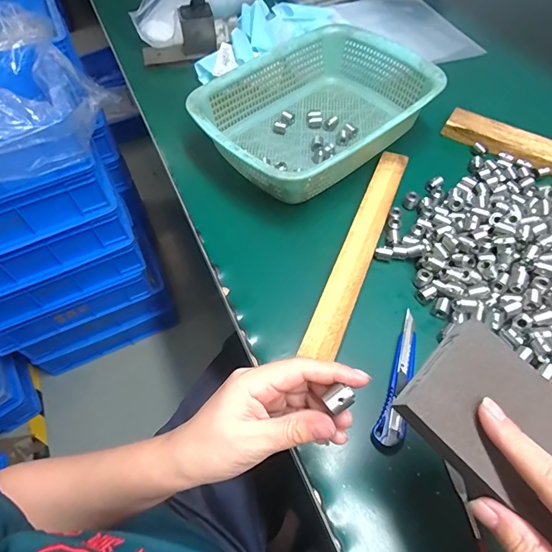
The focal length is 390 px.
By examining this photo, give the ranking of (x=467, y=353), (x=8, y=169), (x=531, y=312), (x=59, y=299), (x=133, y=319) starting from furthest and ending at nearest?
(x=133, y=319), (x=59, y=299), (x=8, y=169), (x=531, y=312), (x=467, y=353)

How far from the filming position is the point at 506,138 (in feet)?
1.74

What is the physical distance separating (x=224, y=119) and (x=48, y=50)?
1.431ft

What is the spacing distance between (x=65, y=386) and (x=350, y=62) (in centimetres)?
113.7

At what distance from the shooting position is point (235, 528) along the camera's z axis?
463 mm

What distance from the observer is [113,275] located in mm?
940

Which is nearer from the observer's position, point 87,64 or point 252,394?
point 252,394

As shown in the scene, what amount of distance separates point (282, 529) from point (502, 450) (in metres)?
0.57

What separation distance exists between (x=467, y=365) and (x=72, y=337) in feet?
3.50

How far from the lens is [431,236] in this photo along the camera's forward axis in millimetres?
445

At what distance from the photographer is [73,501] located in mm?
273

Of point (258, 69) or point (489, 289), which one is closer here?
point (489, 289)

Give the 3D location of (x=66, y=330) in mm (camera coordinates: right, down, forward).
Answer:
(-541, 140, 1016)

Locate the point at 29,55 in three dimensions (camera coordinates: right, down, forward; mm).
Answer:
(-476, -424, 757)

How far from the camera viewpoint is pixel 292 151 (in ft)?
1.79

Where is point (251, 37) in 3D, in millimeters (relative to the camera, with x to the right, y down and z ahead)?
(-43, -414, 680)

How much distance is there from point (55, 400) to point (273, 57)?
3.636ft

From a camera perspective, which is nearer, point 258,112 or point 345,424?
point 345,424

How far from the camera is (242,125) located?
0.57 m

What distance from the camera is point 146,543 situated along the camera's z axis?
24.0 cm

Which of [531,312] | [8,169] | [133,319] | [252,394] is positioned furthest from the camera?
[133,319]

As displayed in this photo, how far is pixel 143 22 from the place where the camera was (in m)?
0.68

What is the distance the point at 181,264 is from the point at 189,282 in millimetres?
70
